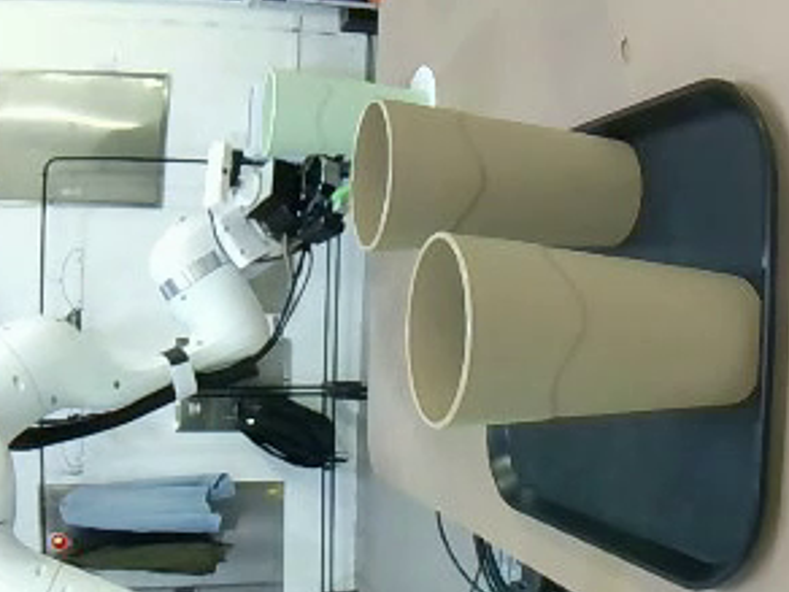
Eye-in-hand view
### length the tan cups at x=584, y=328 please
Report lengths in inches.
6.7 inches.

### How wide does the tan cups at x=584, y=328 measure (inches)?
2.9 inches.

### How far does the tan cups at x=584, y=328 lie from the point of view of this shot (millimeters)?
411 millimeters.

